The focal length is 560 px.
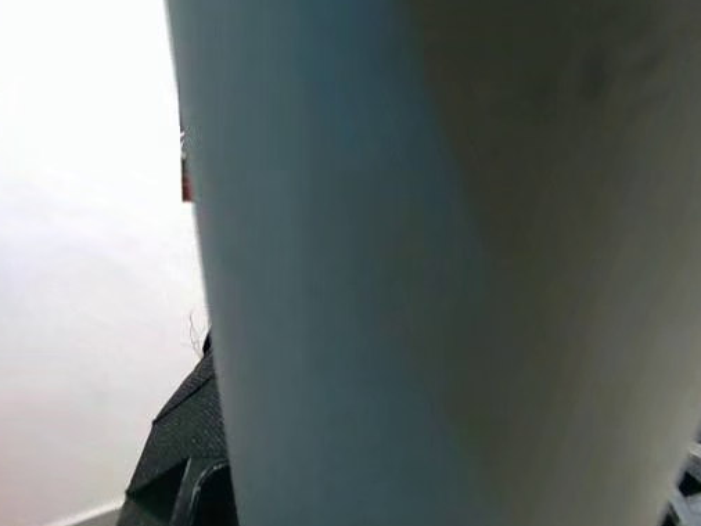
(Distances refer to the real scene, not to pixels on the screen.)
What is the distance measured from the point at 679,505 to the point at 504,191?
4.5 centimetres

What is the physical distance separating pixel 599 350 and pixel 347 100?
33mm

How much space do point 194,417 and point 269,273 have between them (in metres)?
0.03

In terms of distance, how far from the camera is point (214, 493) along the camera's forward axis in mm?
67

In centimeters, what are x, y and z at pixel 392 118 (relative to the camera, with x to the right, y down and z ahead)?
(0.4, -1.2, 4.7)

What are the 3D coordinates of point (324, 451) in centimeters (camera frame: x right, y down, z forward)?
(-0.3, 1.9, 5.9)

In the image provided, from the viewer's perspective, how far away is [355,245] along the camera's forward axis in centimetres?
5.0

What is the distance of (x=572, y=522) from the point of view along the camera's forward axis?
0.204 ft

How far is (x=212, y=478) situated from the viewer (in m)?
0.07

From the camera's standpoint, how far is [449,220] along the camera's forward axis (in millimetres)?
49

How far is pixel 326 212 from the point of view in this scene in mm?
49

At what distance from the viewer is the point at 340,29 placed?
0.04 meters

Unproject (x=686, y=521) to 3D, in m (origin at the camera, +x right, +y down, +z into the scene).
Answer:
(0.037, 0.029, 0.065)

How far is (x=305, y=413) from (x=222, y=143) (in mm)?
28

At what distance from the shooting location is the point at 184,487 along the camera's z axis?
0.07 metres

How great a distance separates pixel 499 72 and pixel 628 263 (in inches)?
0.81

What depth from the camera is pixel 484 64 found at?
0.150ft
